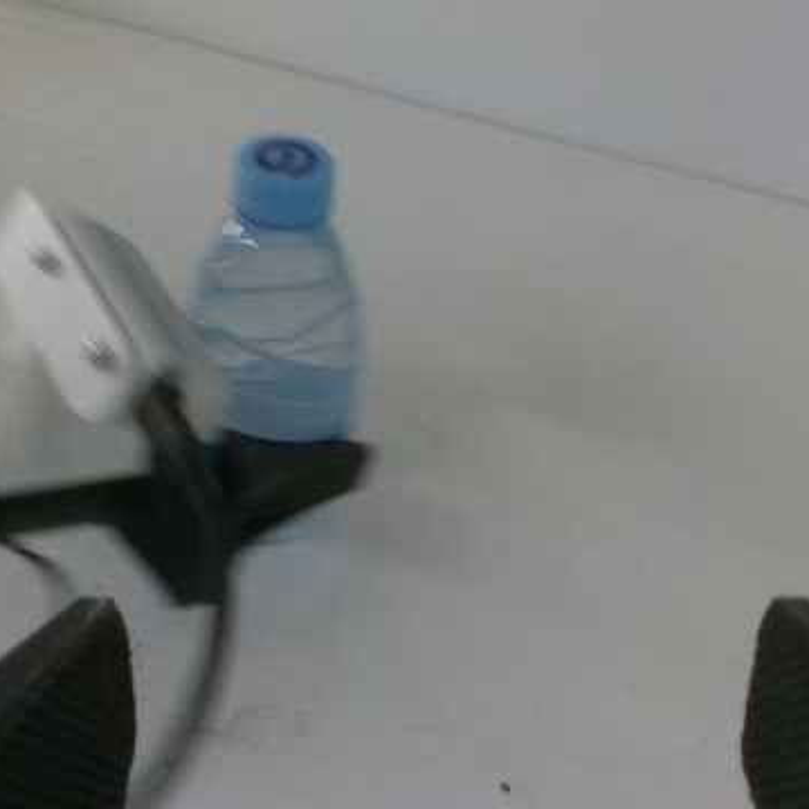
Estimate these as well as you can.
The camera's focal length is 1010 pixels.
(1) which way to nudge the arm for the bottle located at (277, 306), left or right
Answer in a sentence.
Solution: To grasp the bottle located at (277, 306), the jaws have to slide left.
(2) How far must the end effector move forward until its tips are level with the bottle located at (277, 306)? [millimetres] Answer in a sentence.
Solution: In the gripper's forward direction, the gap from the tips to the bottle located at (277, 306) measures 220 millimetres.
